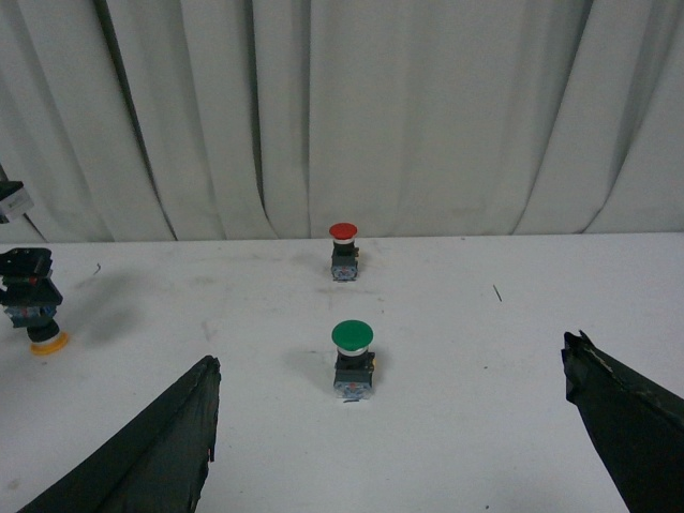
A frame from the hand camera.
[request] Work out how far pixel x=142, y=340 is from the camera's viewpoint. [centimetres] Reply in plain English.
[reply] Roughly 50.8 cm from the viewpoint.
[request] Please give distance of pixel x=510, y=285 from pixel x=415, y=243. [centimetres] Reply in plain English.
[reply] 16.7 cm
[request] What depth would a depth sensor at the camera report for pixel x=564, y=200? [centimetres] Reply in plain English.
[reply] It's 65.1 cm away.
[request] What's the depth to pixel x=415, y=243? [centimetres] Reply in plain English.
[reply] The depth is 69.0 cm.
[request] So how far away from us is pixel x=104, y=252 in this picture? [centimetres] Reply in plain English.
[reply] 70.0 cm or so.
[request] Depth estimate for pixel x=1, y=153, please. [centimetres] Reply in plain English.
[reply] Maybe 63.7 cm.
